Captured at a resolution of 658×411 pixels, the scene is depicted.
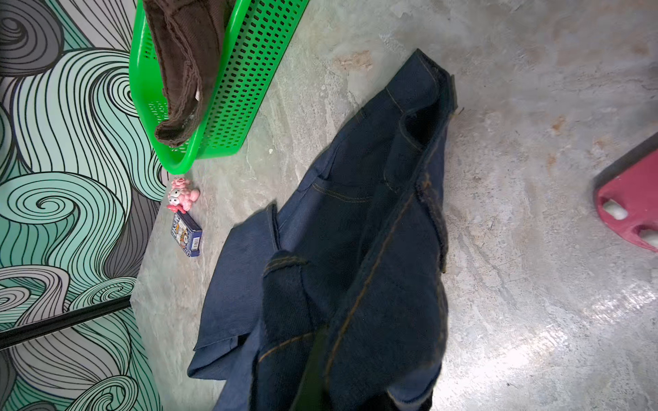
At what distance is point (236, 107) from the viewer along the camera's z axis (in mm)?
322

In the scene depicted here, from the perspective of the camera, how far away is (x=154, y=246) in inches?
25.13

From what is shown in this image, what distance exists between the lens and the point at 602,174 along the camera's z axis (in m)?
0.164

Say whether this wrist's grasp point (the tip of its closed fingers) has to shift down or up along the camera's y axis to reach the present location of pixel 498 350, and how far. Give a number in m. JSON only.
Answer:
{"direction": "down", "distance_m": 0.072}

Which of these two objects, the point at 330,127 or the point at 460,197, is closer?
the point at 460,197

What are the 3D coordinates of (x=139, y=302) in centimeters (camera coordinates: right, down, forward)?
(-62.5, 29.5, 72.7)

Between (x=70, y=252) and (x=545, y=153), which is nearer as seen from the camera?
(x=545, y=153)

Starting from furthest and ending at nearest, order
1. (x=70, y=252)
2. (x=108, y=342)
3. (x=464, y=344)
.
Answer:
(x=108, y=342)
(x=70, y=252)
(x=464, y=344)

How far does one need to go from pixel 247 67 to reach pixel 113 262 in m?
0.742

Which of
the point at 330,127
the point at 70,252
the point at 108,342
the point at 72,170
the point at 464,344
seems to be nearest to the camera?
the point at 464,344

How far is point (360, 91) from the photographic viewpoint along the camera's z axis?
26.7 cm

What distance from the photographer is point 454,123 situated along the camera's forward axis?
215 mm

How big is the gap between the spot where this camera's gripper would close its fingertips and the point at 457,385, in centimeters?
21.1

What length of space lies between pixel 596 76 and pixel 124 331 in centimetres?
117.8

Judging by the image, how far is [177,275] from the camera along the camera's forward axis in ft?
1.862

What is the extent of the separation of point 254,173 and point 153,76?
0.261m

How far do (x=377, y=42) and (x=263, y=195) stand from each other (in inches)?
9.94

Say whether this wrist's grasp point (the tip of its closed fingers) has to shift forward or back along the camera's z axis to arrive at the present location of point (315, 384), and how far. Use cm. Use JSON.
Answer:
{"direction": "back", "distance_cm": 3.1}

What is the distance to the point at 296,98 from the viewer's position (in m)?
0.322

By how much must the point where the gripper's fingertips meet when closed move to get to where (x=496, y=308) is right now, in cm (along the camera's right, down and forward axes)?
(14.0, 3.7, 11.0)

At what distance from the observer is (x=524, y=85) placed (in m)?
0.186

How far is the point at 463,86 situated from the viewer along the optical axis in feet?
0.687

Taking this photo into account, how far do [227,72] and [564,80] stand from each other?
0.324m

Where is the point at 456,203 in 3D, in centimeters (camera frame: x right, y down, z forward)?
(11.1, 0.1, 21.7)

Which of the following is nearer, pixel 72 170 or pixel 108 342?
pixel 72 170

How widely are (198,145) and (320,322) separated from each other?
27.1 cm

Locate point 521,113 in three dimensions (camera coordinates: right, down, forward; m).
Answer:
(0.149, -0.068, 0.188)
